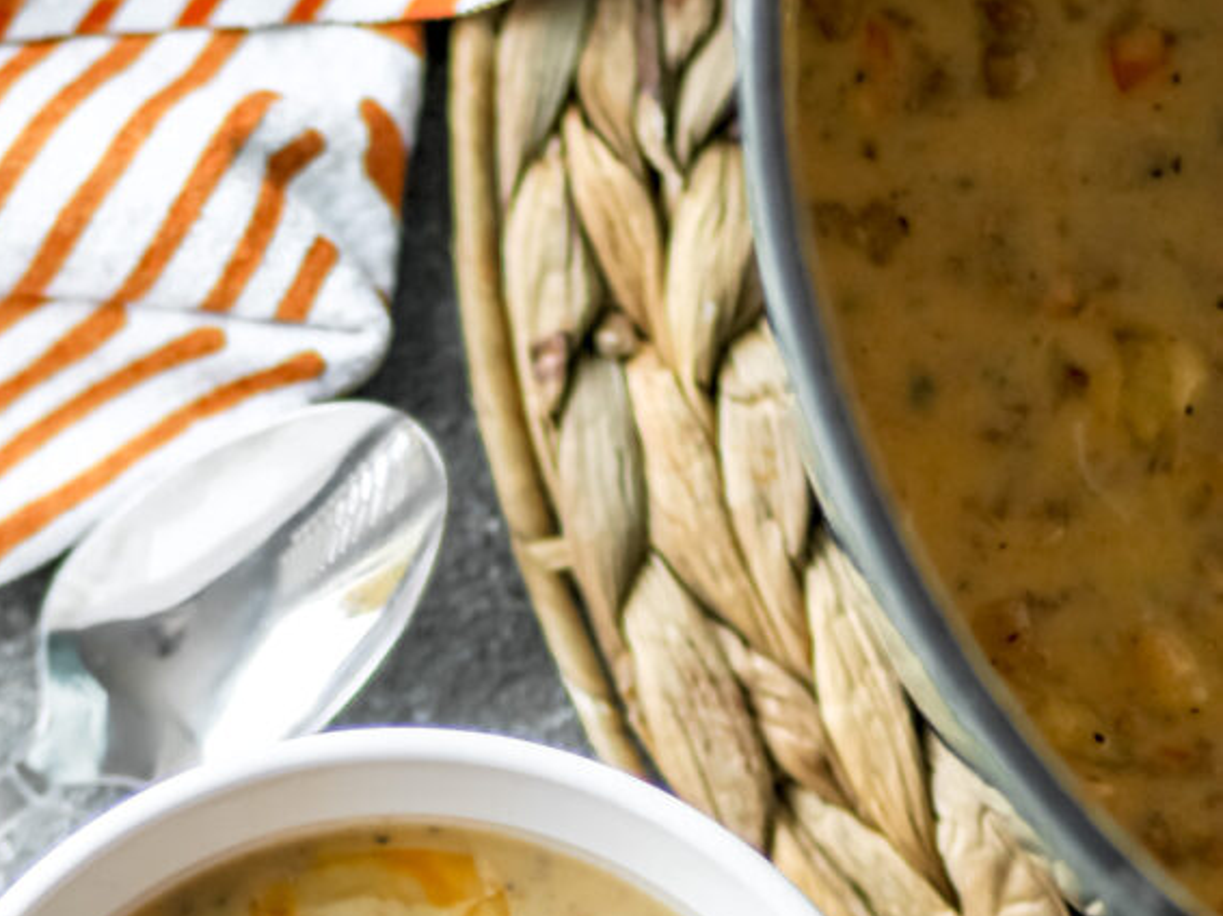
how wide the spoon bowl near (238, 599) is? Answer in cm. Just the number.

3.7

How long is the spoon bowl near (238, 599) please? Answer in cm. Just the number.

6.5

